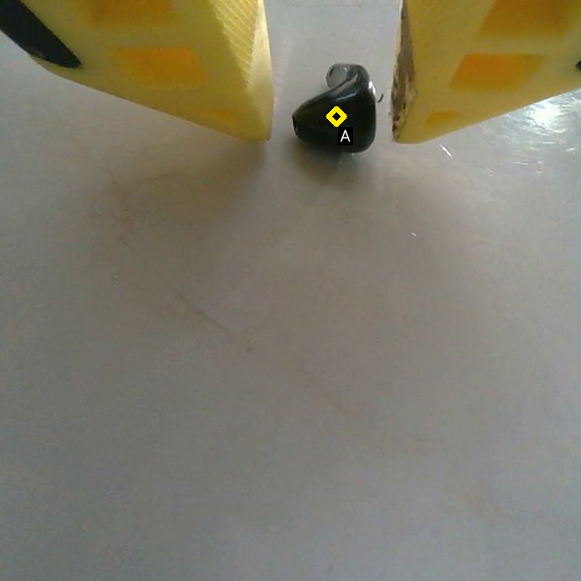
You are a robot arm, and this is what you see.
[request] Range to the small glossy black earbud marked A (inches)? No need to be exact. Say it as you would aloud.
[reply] Three inches
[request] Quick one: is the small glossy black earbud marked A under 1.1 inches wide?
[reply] Yep
